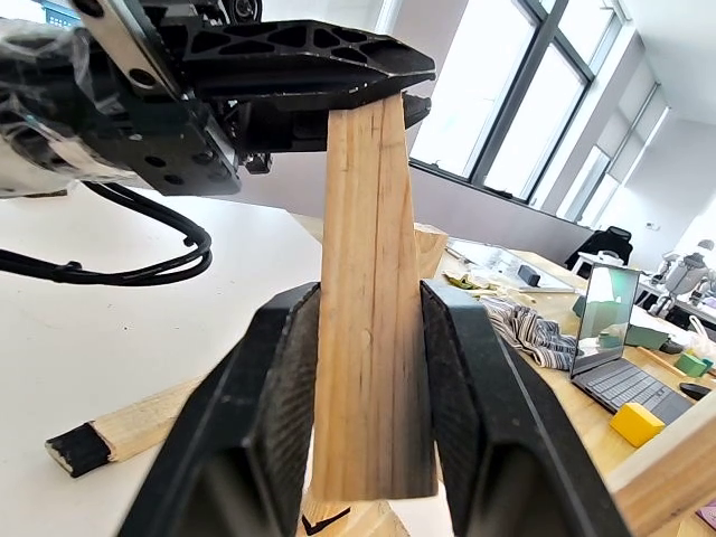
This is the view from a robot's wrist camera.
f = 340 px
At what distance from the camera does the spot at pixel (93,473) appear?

Approximately 24.3 centimetres.

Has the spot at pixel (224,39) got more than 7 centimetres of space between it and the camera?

Yes.

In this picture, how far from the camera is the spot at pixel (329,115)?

Approximately 12.3 centimetres.

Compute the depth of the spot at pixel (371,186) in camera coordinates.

Approximately 11.4 centimetres.

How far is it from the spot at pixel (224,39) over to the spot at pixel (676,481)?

Approximately 20.9 centimetres.

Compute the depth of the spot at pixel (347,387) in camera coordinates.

Approximately 8.9 centimetres.

